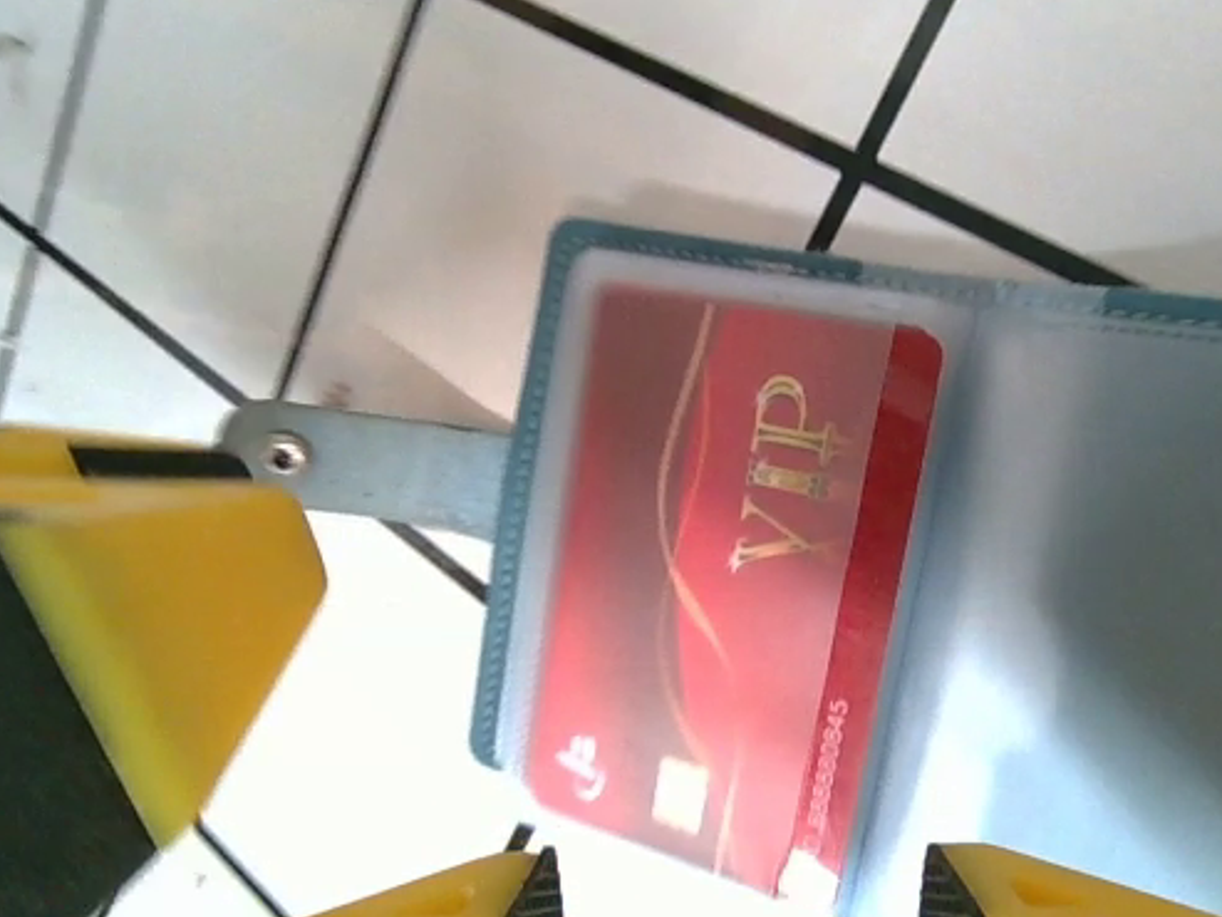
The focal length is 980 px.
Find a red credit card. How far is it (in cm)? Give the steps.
Position in the image: (749, 434)
Edges: (687, 857), (771, 309)
Apparent span = sqrt((771 - 687)**2 + (857 - 309)**2) = 554 px
Real span ~ 8.5 cm
Distance from the camera = focal length * real span / apparent span = 980 * 8.5 / 554 = 15.0 cm
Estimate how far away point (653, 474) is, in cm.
15.1
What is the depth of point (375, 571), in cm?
20.5
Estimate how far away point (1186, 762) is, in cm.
12.1
